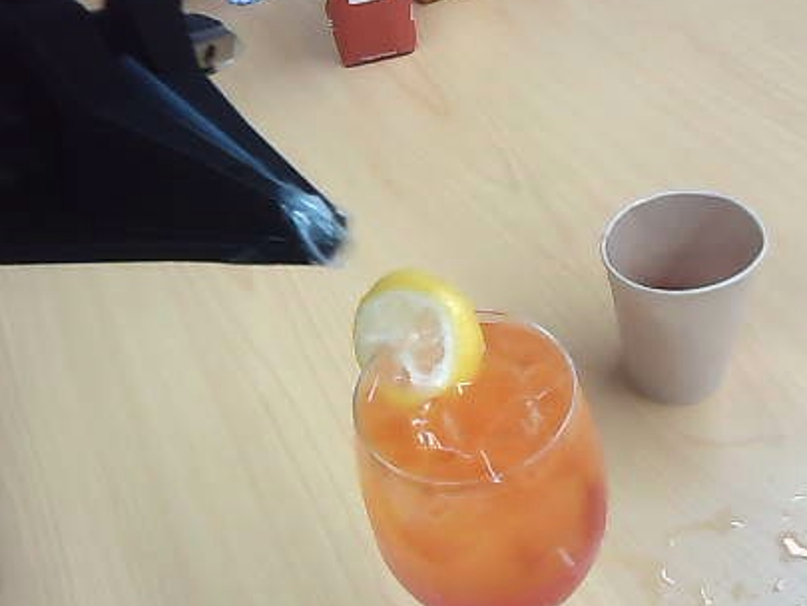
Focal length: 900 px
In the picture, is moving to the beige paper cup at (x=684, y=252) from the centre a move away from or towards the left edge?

away from

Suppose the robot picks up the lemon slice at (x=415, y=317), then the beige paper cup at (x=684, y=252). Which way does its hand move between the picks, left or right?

right

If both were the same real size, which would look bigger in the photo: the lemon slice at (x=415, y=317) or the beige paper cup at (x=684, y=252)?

the lemon slice

